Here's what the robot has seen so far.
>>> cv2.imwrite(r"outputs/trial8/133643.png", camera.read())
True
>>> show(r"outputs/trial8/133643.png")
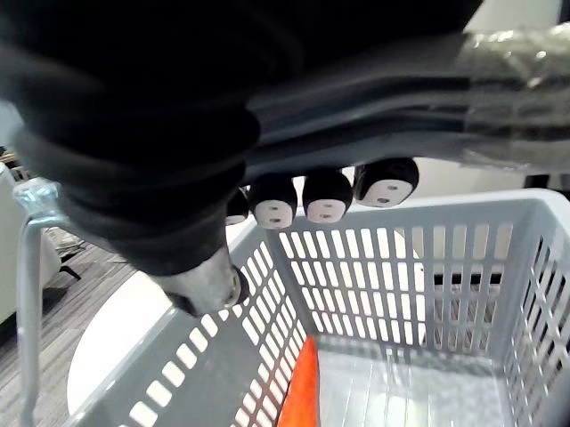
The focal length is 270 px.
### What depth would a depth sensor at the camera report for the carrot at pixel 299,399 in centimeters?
29.4 cm

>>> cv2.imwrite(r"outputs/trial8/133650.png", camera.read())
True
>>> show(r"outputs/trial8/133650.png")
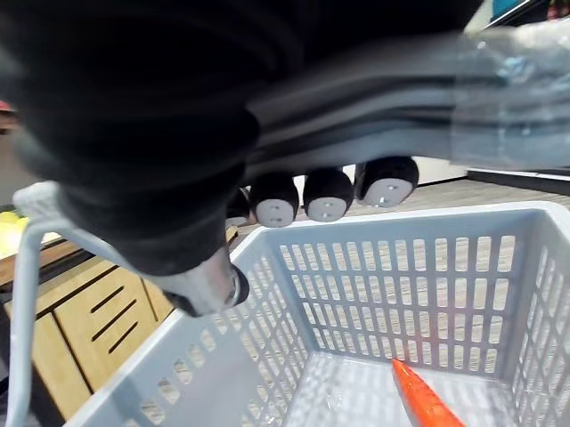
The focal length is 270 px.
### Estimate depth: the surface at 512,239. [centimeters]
20.5 cm

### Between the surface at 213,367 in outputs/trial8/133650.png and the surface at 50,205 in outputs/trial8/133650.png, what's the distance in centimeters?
20.2 cm

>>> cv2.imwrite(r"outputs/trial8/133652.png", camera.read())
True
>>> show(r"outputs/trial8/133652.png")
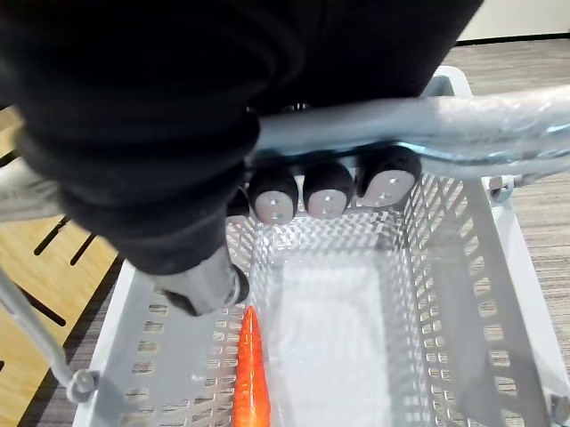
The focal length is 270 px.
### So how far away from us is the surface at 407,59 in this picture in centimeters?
6.5 cm

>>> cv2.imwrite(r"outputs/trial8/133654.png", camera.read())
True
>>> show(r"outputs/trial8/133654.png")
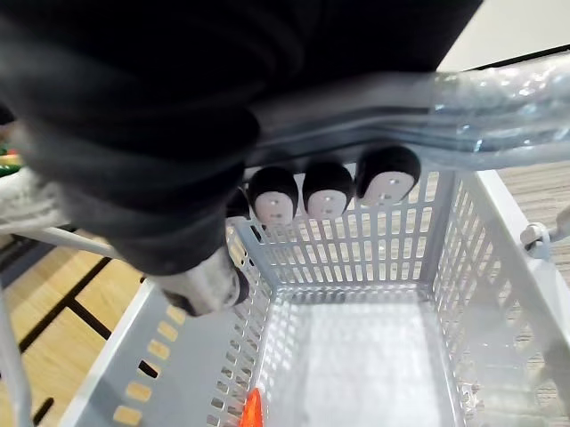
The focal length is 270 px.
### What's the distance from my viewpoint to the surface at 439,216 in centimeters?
24.8 cm

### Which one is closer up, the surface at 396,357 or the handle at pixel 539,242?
The handle at pixel 539,242

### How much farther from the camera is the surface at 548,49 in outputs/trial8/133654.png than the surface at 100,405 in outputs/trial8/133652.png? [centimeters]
159.0 cm

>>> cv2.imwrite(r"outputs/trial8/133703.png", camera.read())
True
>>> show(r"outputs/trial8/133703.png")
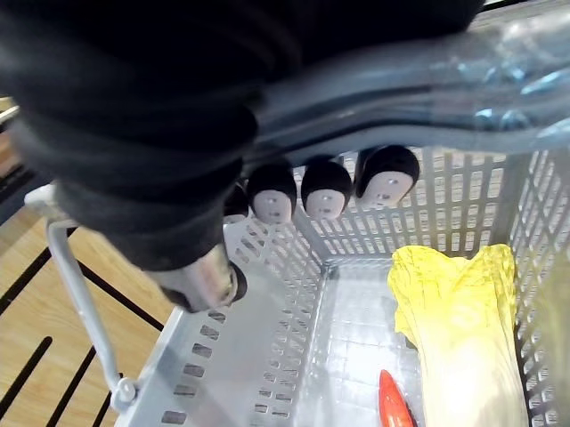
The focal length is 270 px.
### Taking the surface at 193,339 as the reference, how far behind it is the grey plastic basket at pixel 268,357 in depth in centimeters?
6.4 cm

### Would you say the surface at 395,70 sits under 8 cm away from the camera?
Yes

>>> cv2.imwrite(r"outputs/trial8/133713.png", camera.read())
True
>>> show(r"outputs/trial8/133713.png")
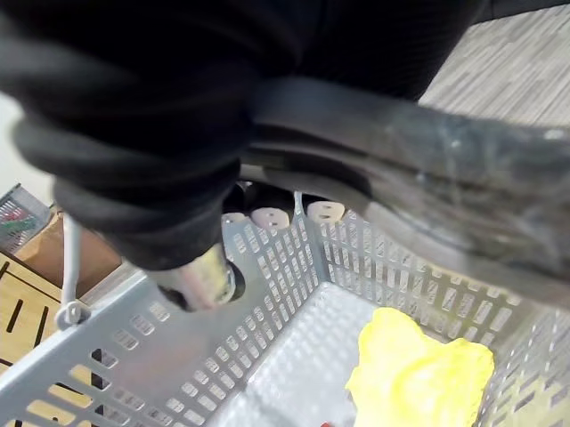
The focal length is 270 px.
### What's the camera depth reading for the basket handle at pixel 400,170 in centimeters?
5.6 cm

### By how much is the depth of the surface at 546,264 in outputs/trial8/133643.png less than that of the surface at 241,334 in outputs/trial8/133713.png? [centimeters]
7.2 cm

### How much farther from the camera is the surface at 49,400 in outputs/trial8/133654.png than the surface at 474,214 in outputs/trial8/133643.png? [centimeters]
18.7 cm

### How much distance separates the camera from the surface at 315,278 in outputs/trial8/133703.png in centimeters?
34.8 cm

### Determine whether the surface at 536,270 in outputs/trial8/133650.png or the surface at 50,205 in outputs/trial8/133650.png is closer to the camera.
The surface at 50,205 in outputs/trial8/133650.png

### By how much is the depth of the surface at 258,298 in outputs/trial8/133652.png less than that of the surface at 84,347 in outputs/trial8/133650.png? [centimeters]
52.8 cm

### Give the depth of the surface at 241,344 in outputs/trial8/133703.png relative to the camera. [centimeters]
23.3 cm

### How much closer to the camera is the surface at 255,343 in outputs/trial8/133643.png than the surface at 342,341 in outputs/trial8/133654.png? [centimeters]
5.8 cm

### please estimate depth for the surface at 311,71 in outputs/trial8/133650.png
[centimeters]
6.8 cm

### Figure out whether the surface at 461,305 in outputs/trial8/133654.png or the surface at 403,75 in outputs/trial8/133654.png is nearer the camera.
The surface at 403,75 in outputs/trial8/133654.png

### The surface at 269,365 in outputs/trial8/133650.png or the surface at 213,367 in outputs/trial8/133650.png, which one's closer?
The surface at 213,367 in outputs/trial8/133650.png

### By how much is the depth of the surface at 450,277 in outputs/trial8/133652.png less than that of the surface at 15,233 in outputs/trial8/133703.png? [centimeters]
23.7 cm

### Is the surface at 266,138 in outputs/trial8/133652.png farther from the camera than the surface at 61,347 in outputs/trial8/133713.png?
No

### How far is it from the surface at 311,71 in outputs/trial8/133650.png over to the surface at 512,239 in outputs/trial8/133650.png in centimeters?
22.5 cm

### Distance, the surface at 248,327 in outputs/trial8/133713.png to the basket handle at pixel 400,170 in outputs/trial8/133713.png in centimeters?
25.4 cm

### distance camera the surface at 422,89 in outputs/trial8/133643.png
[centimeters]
7.1 cm

